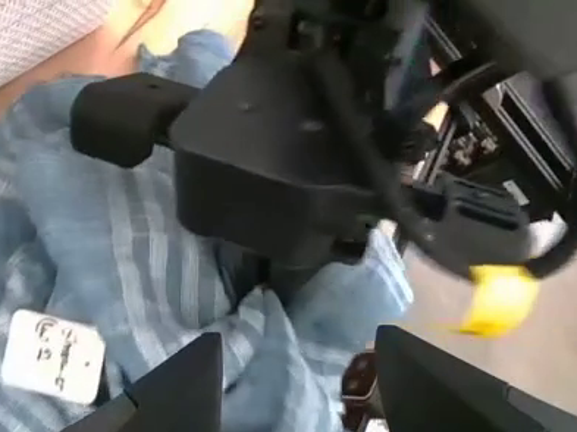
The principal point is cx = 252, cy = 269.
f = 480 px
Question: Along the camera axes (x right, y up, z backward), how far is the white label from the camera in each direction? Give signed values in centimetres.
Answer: (-9.2, -4.2, -22.3)

